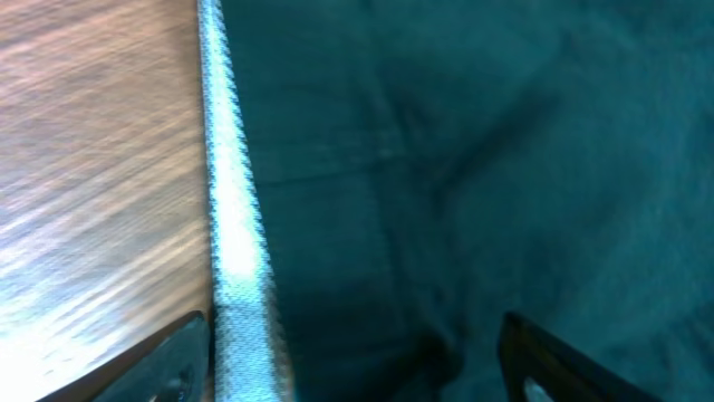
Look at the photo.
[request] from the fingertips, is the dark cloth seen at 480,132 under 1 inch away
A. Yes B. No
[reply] B.
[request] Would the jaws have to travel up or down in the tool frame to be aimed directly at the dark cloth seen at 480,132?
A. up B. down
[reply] A.
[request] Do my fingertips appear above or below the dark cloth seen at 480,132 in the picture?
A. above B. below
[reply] B.
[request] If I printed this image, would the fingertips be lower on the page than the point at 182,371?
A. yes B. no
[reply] B.
